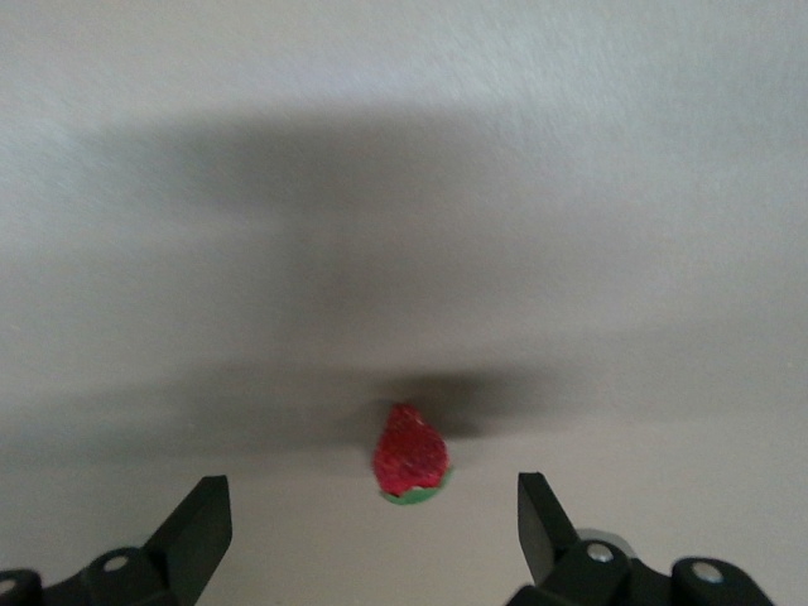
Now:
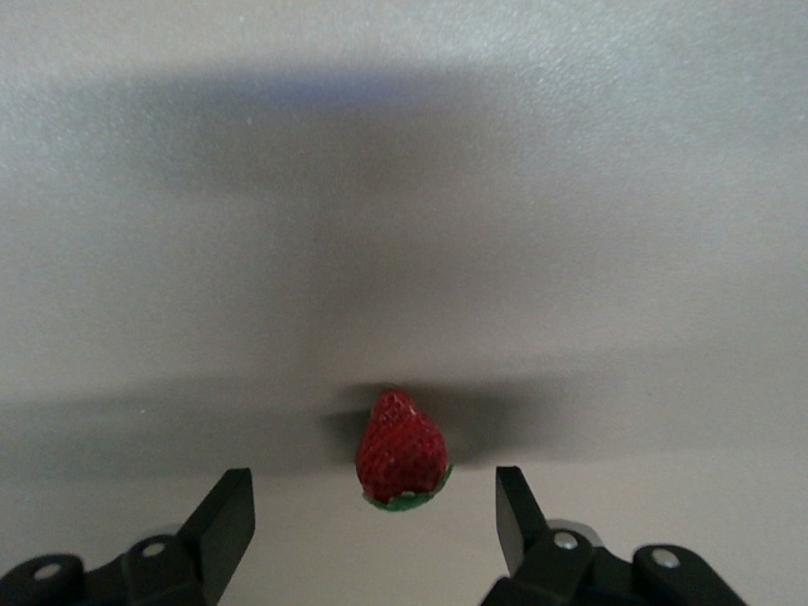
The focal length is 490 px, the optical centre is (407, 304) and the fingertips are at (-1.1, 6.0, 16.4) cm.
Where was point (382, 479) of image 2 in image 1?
[394, 477]
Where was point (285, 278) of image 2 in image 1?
[292, 287]
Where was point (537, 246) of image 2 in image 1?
[531, 249]
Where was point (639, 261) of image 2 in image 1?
[630, 259]
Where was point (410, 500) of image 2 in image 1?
[419, 494]
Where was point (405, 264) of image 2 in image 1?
[407, 270]
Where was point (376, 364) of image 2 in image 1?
[383, 357]
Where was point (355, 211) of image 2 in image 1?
[358, 227]
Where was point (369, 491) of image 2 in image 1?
[383, 487]
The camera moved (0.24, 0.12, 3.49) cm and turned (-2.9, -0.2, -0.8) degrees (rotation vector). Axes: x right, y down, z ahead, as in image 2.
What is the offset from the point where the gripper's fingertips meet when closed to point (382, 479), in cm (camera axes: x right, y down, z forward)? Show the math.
In image 1: (394, 477)
Lens distortion: small
Corrected for the turn = (394, 477) rotated by (2.9, 0.2, 0.8) degrees = (394, 449)
Disparity in y = 449 − 479 = -30 px
Pixels from centre = 449 − 304 = 145 px
Depth = (focal length × move down − pixels from centre × move ahead) / disparity = (490 × 0.12 − 145 × 3.49) / (-30) = (58.8 − 506.05) / (-30) = -447.25 / (-30) = 14.9 cm
Right of the camera = (x − centre x) × depth / focal length = (382 − 407) × 14.9 / 490 = -0.8 cm
Down from the camera = (y − centre y) × depth / focal length = (479 − 304) × 14.9 / 490 = 5.3 cm
Offset = (right, down, depth) − fingertips = (-0.8, 5.3, 14.9) − (-1.1, 6.0, 16.4) = (0.3, -0.7, -1.5) cm
Would closing now pinch that exact spot? yes
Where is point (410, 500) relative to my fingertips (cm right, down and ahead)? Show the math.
In image 1: (419, 494)
Lens distortion: small
Corrected for the turn = (419, 494) rotated by (2.9, 0.2, 0.8) degrees = (418, 466)
Disparity in y = 466 − 500 = -34 px
Pixels from centre = 466 − 304 = 162 px
Depth = (focal length × move down − pixels from centre × move ahead) / disparity = (490 × 0.12 − 162 × 3.49) / (-34) = (58.8 − 565.38) / (-34) = -506.58 / (-34) = 14.9 cm
Right of the camera = (x − centre x) × depth / focal length = (410 − 407) × 14.9 / 490 = 0.1 cm
Down from the camera = (y − centre y) × depth / focal length = (500 − 304) × 14.9 / 490 = 6.0 cm
Offset = (right, down, depth) − fingertips = (0.1, 6.0, 14.9) − (-1.1, 6.0, 16.4) = (1.2, 0.0, -1.5) cm
Would closing now pinch that exact spot? yes
